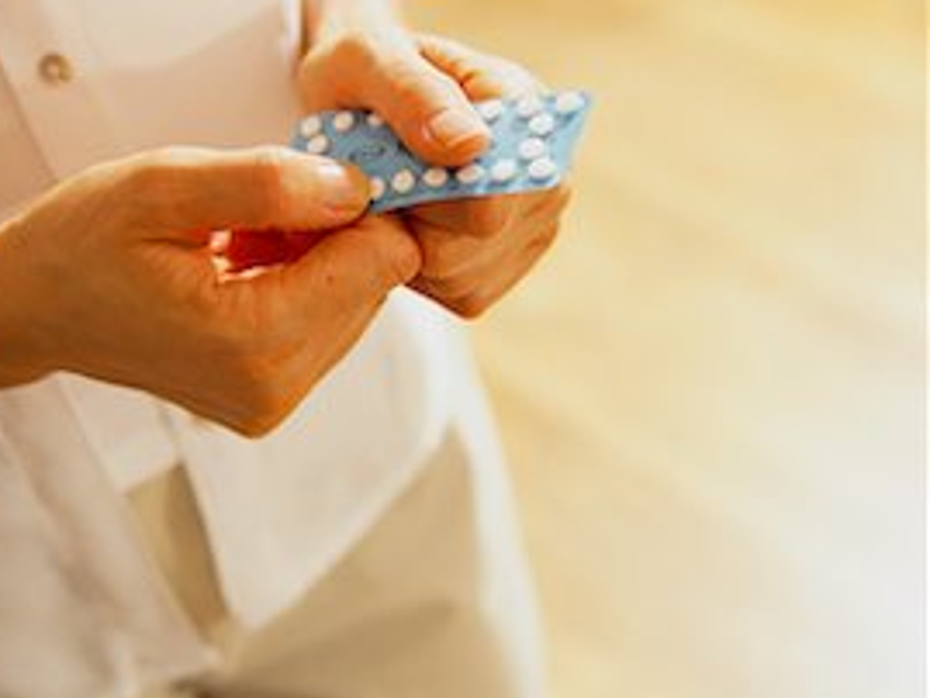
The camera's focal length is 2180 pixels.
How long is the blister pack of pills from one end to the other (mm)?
95 millimetres
